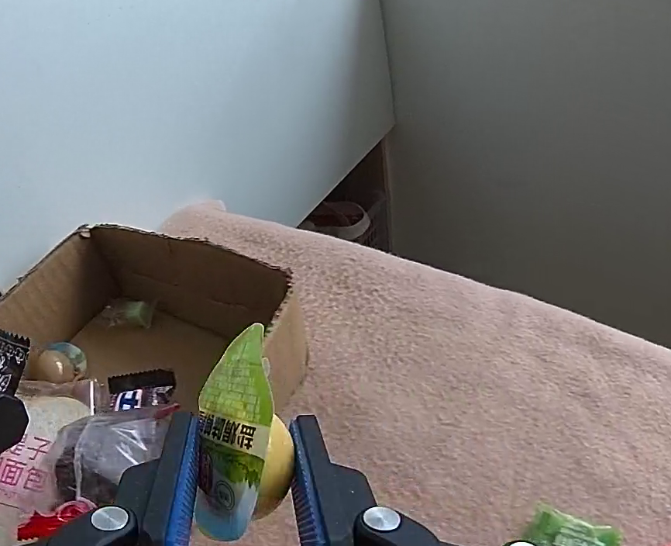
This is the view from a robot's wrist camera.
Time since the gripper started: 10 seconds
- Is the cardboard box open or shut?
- Open
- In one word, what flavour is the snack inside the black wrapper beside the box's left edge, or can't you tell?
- Unknown
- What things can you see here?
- A cardboard box, several wrapped snacks, a green packet between two gripper fingers, another green packet and a pink cloth.
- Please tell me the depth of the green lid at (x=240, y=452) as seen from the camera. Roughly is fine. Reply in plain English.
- I'd estimate 10 centimeters.
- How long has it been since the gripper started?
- 10 seconds
